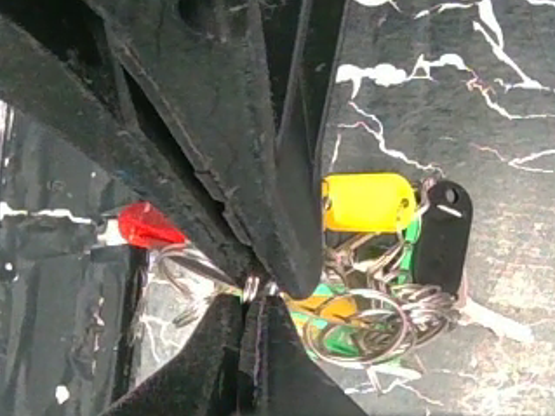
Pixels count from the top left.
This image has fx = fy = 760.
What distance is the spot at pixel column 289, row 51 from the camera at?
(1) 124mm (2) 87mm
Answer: (1) 124mm
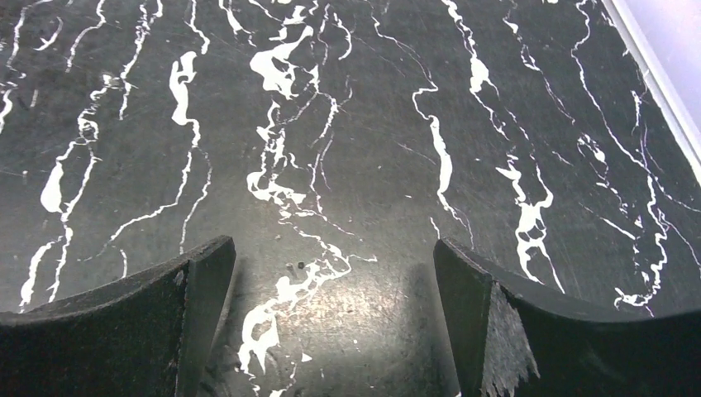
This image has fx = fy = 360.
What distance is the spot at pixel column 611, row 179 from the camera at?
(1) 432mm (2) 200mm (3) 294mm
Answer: (2) 200mm
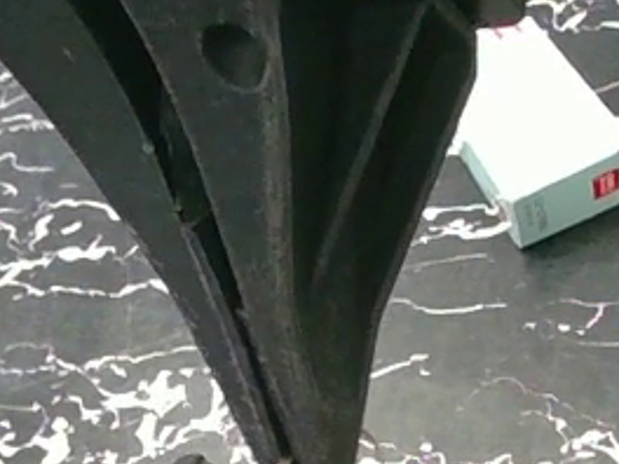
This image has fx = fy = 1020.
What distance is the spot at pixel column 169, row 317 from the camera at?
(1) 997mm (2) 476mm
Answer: (2) 476mm
